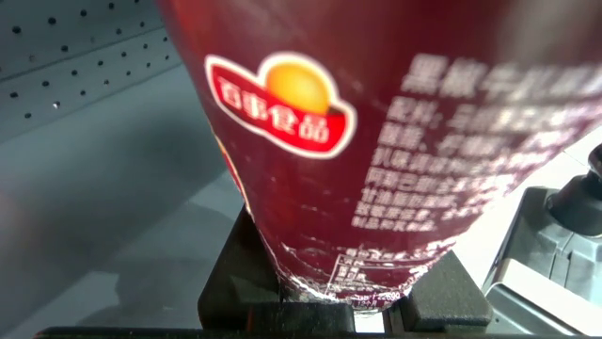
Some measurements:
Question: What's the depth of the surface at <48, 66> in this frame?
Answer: It's about 25.1 centimeters away.

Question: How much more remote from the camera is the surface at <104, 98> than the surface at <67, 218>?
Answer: About 7.6 centimeters further away.

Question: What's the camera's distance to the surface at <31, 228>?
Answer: 22.3 centimeters, roughly.

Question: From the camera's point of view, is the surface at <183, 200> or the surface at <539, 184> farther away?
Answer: The farther one is the surface at <539, 184>.

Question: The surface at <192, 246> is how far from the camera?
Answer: That's 25.3 centimeters.

